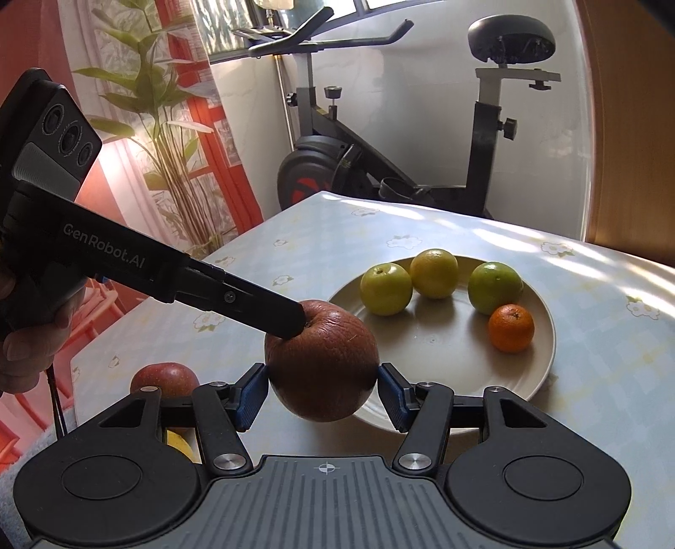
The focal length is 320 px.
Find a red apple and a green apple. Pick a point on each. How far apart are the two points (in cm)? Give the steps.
Red apple: at (323, 368), depth ≈ 12.5 cm
Green apple: at (386, 288), depth ≈ 26.8 cm
Offset across the image ≈ 6.4 cm
Depth offset = 26.8 - 12.5 = 14.3 cm
Straight-line distance = sqrt(offset across the image^2 + depth offset^2) = sqrt(6.4^2 + 14.3^2) = 15.7 cm
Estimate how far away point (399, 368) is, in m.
0.237
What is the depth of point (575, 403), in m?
0.163
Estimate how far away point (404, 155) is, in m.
1.094
